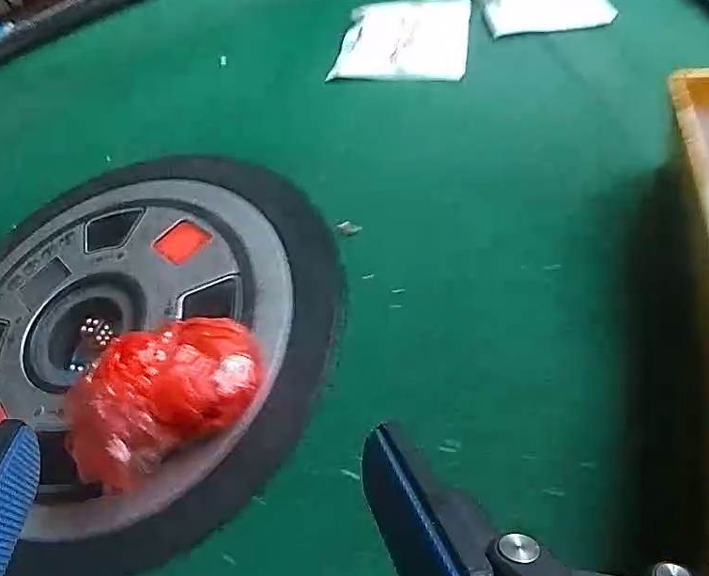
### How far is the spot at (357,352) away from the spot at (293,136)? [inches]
5.4in

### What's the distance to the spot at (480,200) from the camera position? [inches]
9.5in

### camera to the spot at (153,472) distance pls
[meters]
0.192m

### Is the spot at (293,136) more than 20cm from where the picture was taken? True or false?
True

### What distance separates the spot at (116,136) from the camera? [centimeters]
33.8cm

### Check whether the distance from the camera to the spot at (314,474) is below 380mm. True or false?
True

